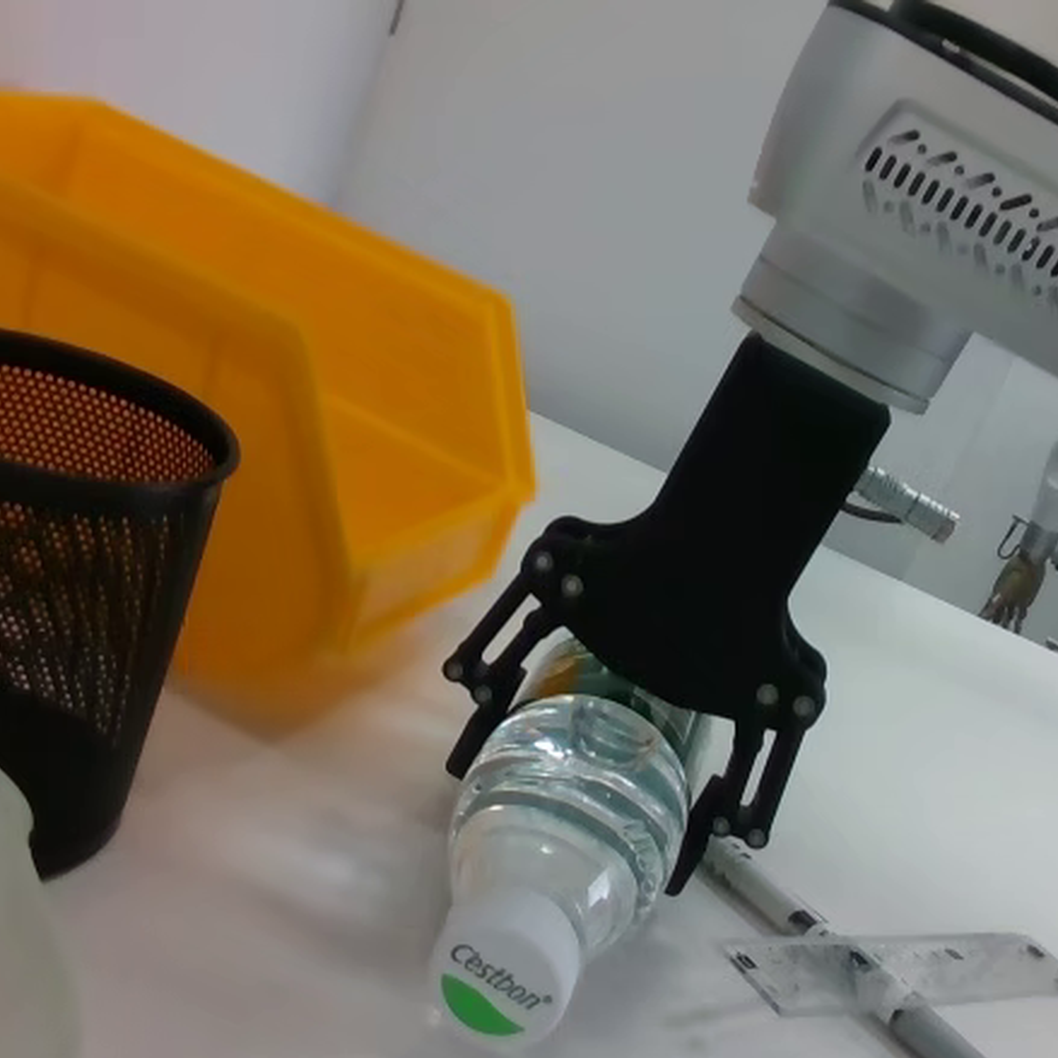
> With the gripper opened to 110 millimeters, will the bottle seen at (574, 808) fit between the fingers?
yes
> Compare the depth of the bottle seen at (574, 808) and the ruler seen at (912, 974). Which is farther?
The ruler is deeper.
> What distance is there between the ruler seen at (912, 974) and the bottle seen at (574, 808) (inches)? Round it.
6 inches
